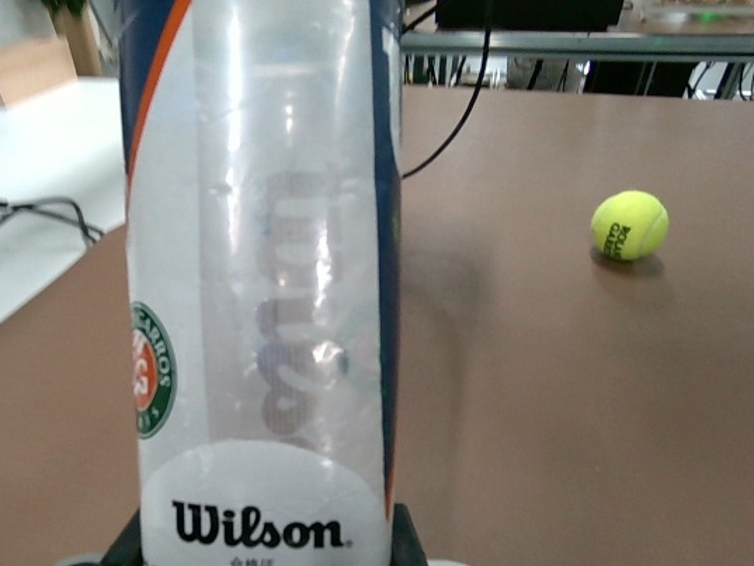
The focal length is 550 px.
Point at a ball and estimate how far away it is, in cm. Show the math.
Location: (629, 225)
Opposite edges: (630, 190), (630, 261)
Span in pixels = 261 - 190 = 71 px
Real span ≈ 7.0 cm
Distance = focal length * real span / span in pixels = 550 * 7.0 / 71 = 54.2 cm
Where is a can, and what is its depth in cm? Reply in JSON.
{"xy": [263, 281], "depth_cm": 10.2}
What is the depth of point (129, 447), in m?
0.392
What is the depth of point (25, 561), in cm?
32.4
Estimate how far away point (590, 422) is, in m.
0.394
